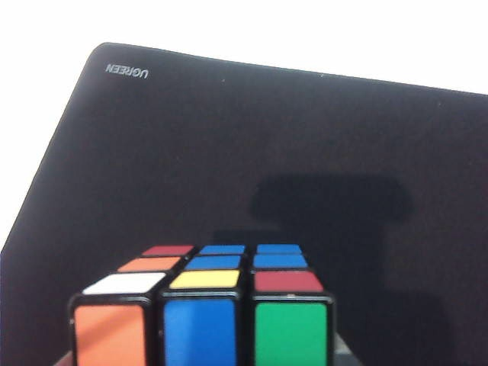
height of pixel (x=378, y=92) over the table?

It's 0.000 m up.

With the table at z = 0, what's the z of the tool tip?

The tips are 0.100 m up.

